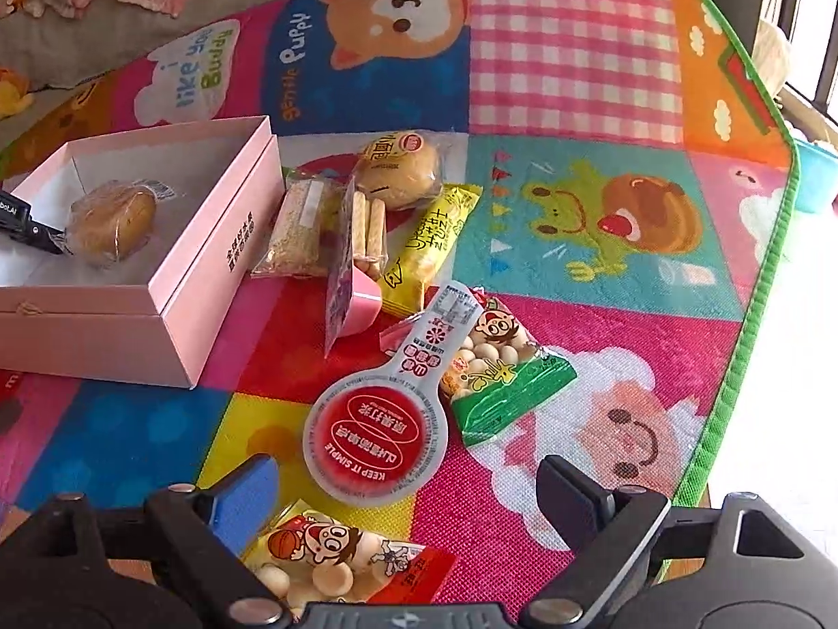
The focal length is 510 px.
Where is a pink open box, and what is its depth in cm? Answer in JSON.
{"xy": [58, 318], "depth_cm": 21.1}
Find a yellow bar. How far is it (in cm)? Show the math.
Location: (432, 243)
Opposite edges: (409, 235), (447, 257)
Span in the image = sqrt((447 - 409)^2 + (257 - 235)^2) = 44 px
Real span ≈ 2.7 cm
Depth = focal length * real span / span in the image = 510 * 2.7 / 44 = 31.3 cm
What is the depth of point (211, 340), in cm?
26.5
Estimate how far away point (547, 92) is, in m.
0.40
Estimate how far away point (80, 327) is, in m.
0.21
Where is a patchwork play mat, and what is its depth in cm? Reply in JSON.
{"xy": [569, 59], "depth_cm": 38.6}
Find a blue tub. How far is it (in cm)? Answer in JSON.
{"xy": [817, 174], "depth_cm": 84.5}
